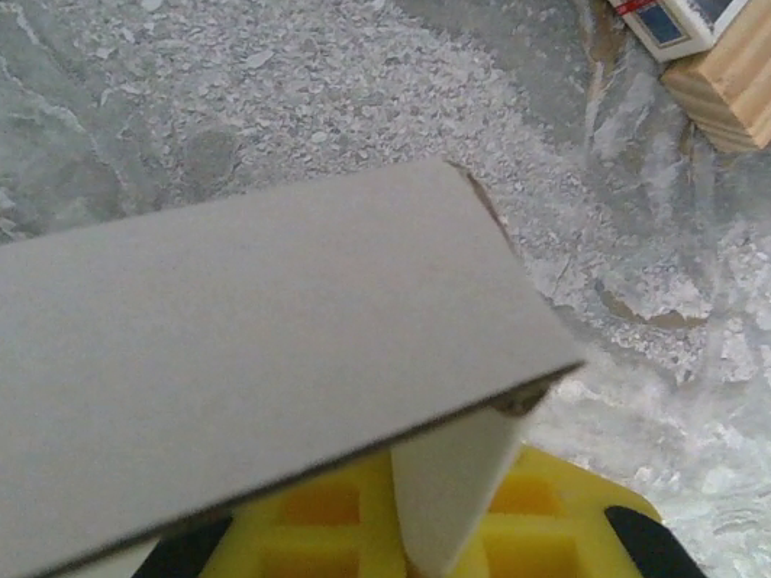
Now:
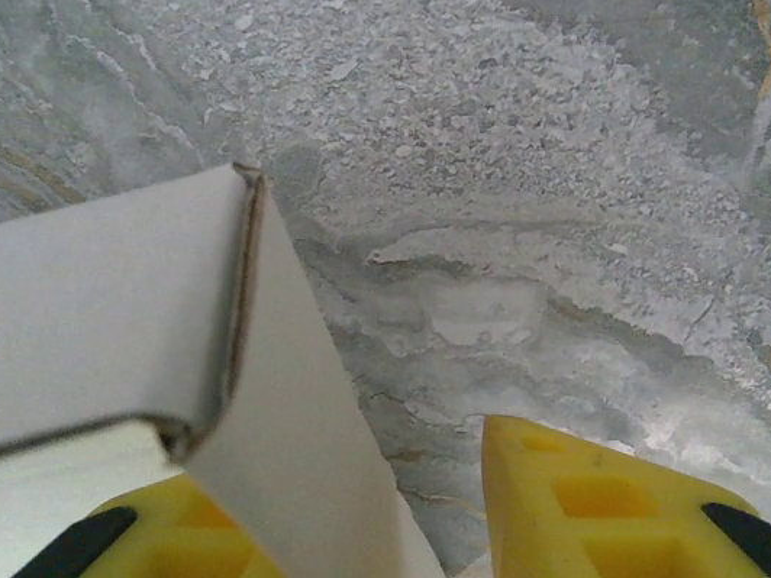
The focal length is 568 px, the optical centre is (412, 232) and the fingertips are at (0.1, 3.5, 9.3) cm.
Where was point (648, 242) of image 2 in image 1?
[522, 213]
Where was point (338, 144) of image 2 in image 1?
[254, 130]
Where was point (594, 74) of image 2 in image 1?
[476, 75]
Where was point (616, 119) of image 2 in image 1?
[494, 112]
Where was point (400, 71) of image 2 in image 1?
[315, 63]
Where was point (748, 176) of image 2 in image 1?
[585, 158]
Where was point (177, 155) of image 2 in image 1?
[64, 140]
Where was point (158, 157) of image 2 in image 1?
[38, 141]
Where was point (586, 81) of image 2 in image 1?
[470, 81]
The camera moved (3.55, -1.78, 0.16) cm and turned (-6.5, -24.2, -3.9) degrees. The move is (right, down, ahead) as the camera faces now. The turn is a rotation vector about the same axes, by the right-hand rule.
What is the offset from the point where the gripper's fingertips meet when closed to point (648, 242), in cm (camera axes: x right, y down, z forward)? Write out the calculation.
In image 1: (522, 213)
Lens distortion: small
With the camera's turn undone = (522, 213) rotated by (6.5, 24.2, 3.9) degrees = (819, 155)
Shift in x = 819 - 648 = 171 px
Pixels from centre = 819 - 412 = 407 px
Depth = (focal length · move right - pixels from centre · move ahead) / shift = (568 · 3.55 - 407 · 0.16) / 171 = (2016.4 - 65.12) / 171 = 1951.28 / 171 = 11.4 cm
Right of the camera = (x - centre x) · depth / focal length = (648 - 412) · 11.4 / 568 = 4.7 cm
Down from the camera = (y - centre y) · depth / focal length = (242 - 232) · 11.4 / 568 = 0.2 cm
From the fingertips = (right, down, depth) - fingertips = (4.7, 0.2, 11.4) - (0.1, 3.5, 9.3) = (4.6, -3.3, 2.1) cm
If I closed now, would that point be between the fingertips? no
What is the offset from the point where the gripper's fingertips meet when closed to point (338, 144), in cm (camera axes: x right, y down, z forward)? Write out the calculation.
In image 1: (254, 130)
Lens distortion: small
With the camera's turn undone = (254, 130) rotated by (6.5, 24.2, 3.9) degrees = (507, 62)
Shift in x = 507 - 338 = 169 px
Pixels from centre = 507 - 412 = 95 px
Depth = (focal length · move right - pixels from centre · move ahead) / shift = (568 · 3.55 - 95 · 0.16) / 169 = (2016.4 - 15.2) / 169 = 2001.2 / 169 = 11.8 cm
Right of the camera = (x - centre x) · depth / focal length = (338 - 412) · 11.8 / 568 = -1.5 cm
Down from the camera = (y - centre y) · depth / focal length = (144 - 232) · 11.8 / 568 = -1.8 cm
From the fingertips = (right, down, depth) - fingertips = (-1.5, -1.8, 11.8) - (0.1, 3.5, 9.3) = (-1.6, -5.3, 2.5) cm
If I closed now, would that point be between the fingertips? no
